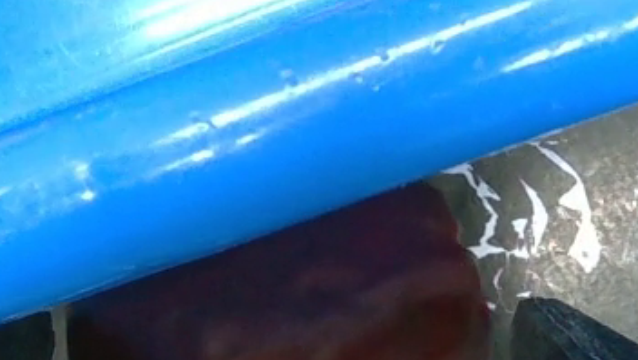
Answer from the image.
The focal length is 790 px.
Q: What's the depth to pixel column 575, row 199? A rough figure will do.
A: 19 cm
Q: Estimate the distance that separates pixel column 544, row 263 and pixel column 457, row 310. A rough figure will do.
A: 7 cm
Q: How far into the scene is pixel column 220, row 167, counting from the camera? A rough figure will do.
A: 9 cm
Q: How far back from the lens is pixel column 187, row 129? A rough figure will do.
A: 9 cm
